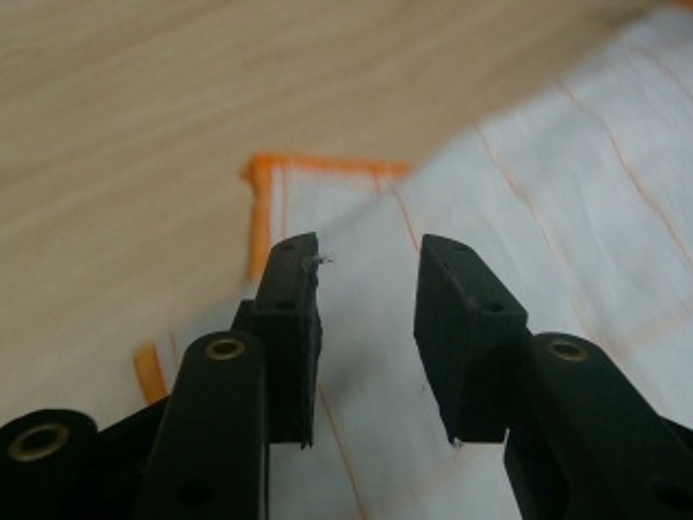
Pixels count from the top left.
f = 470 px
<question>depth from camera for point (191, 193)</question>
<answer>0.168 m</answer>
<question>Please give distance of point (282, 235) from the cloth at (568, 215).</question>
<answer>0.107 m</answer>
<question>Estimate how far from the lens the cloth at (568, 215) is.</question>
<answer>0.180 m</answer>
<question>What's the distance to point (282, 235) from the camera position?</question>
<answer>0.164 m</answer>
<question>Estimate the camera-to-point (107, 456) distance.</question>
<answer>0.061 m</answer>
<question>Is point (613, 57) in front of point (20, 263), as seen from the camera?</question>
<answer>no</answer>
